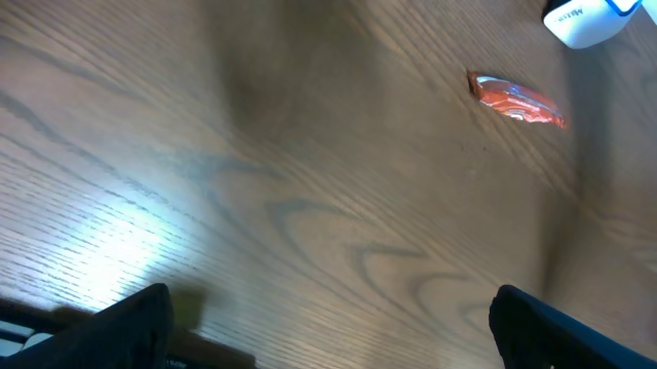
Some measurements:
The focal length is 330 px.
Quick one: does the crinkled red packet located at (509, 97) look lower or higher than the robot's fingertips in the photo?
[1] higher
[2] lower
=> 1
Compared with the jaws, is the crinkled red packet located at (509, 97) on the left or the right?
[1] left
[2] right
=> 2
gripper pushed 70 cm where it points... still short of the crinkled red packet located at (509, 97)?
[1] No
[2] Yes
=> 1
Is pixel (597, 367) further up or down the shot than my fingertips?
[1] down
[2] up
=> 1
